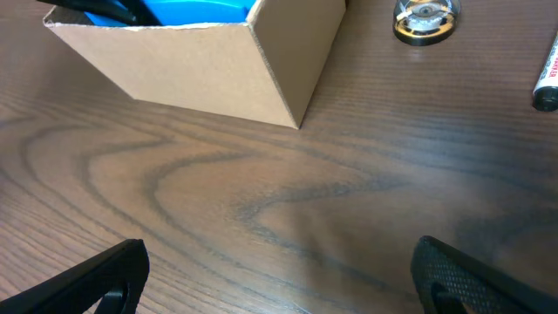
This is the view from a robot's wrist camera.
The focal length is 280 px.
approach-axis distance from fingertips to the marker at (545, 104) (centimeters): 9
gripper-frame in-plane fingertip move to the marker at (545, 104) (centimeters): right by 16, then up by 3
